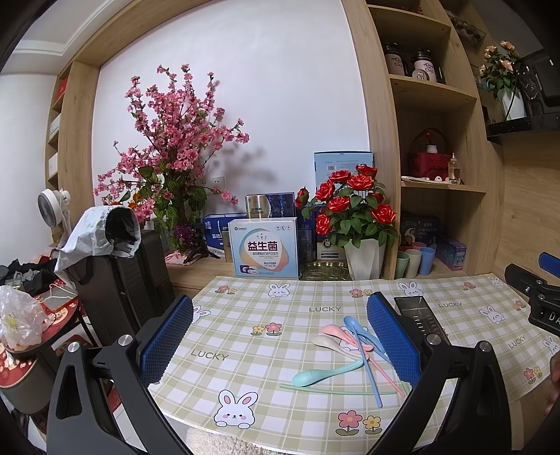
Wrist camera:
Looking at the mint spoon at 317,375 and the steel tray at 417,312, the camera sits closer to the mint spoon.
Looking through the camera, the black suitcase at 123,280 is about 0.59m away.
The camera is separated from the spot at 100,169 by 1.37m.
The spot at 381,392 lies at roughly 0.28m from the camera.
Of the spot at 439,168 and the spot at 238,309, the one with the larger depth is the spot at 439,168.
Along the camera's viewing axis, the spot at 146,309 is 0.68m out.
